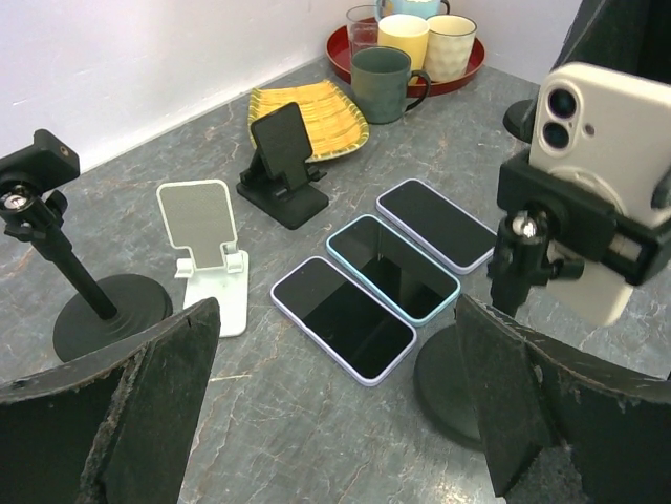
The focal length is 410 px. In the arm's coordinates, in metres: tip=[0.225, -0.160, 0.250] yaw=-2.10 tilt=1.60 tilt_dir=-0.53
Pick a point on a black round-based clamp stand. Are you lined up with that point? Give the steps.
Black round-based clamp stand: at (441, 385)
Going straight down, the gripper lands at: (347, 473)
Error right in the image ~ 0.080 m
Error up in the image ~ 0.059 m
Image right, in the arm's axes = (cos(yaw), sin(yaw)) = (cos(-2.10), sin(-2.10)) = (-0.505, -0.863)
Image up, in the arm's axes = (-sin(yaw), cos(yaw)) = (0.863, -0.505)
Move = error right * image right + error up * image up = 0.080 * (-0.505, -0.863) + 0.059 * (0.863, -0.505) = (0.011, -0.099) m
New position = tip + move = (0.225, -0.160) + (0.011, -0.099) = (0.236, -0.259) m
Length of the move = sqrt(0.011**2 + (-0.099)**2) = 0.100 m
Lined up (within 0.02 m)? 0.100 >= 0.02, so no
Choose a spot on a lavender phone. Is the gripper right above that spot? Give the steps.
Lavender phone: at (367, 338)
Going straight down, the gripper lands at: (347, 473)
Error right in the image ~ 0.019 m
Error up in the image ~ 0.116 m
Image right, in the arm's axes = (cos(yaw), sin(yaw)) = (cos(-2.10), sin(-2.10)) = (-0.505, -0.863)
Image up, in the arm's axes = (-sin(yaw), cos(yaw)) = (0.863, -0.505)
Move = error right * image right + error up * image up = 0.019 * (-0.505, -0.863) + 0.116 * (0.863, -0.505) = (0.091, -0.075) m
New position = tip + move = (0.225, -0.160) + (0.091, -0.075) = (0.316, -0.235) m
Length of the move = sqrt(0.091**2 + (-0.075)**2) = 0.118 m
Lined up (within 0.02 m)? 0.118 >= 0.02, so no
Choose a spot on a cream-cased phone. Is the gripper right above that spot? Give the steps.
Cream-cased phone: at (602, 130)
Going straight down, the gripper lands at: (347, 473)
Error right in the image ~ 0.121 m
Error up in the image ~ 0.081 m
Image right, in the arm's axes = (cos(yaw), sin(yaw)) = (cos(-2.10), sin(-2.10)) = (-0.505, -0.863)
Image up, in the arm's axes = (-sin(yaw), cos(yaw)) = (0.863, -0.505)
Move = error right * image right + error up * image up = 0.121 * (-0.505, -0.863) + 0.081 * (0.863, -0.505) = (0.009, -0.145) m
New position = tip + move = (0.225, -0.160) + (0.009, -0.145) = (0.234, -0.305) m
Length of the move = sqrt(0.009**2 + (-0.145)**2) = 0.145 m
Lined up (within 0.02 m)? 0.145 >= 0.02, so no
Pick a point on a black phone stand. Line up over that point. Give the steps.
Black phone stand: at (112, 309)
Going straight down, the gripper lands at: (347, 473)
Error right in the image ~ -0.229 m
Error up in the image ~ 0.137 m
Image right, in the arm's axes = (cos(yaw), sin(yaw)) = (cos(-2.10), sin(-2.10)) = (-0.505, -0.863)
Image up, in the arm's axes = (-sin(yaw), cos(yaw)) = (0.863, -0.505)
Move = error right * image right + error up * image up = -0.229 * (-0.505, -0.863) + 0.137 * (0.863, -0.505) = (0.234, 0.128) m
New position = tip + move = (0.225, -0.160) + (0.234, 0.128) = (0.459, -0.032) m
Length of the move = sqrt(0.234**2 + 0.128**2) = 0.267 m
Lined up before the move (within 0.02 m)? 0.267 >= 0.02, so no
